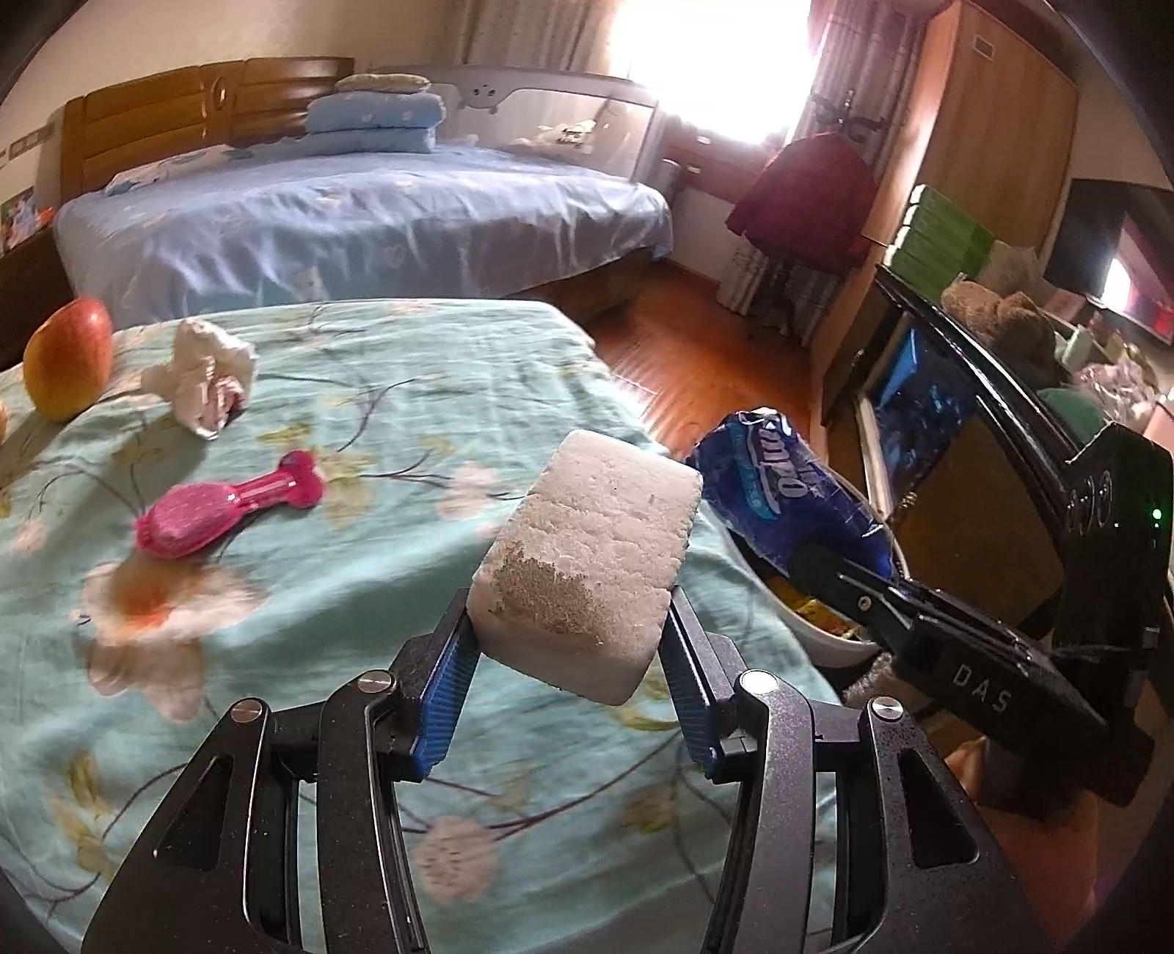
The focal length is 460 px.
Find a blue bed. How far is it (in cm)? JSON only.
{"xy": [353, 221], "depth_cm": 48.0}
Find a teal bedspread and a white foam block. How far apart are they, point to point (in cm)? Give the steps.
Teal bedspread: pixel (294, 661), depth ≈ 14.3 cm
White foam block: pixel (588, 566), depth ≈ 10.9 cm
Offset in the image plane ≈ 12.1 cm
Depth offset = 14.3 − 10.9 = 3.4 cm
Straight-line distance = √(offset in the image plane² + depth offset²) = √(12.1² + 3.4²) = 12.6 cm
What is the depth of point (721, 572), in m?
0.22
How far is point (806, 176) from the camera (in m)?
1.49
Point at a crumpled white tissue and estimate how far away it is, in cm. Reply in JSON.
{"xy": [206, 375], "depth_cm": 19.5}
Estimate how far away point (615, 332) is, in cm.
157.6
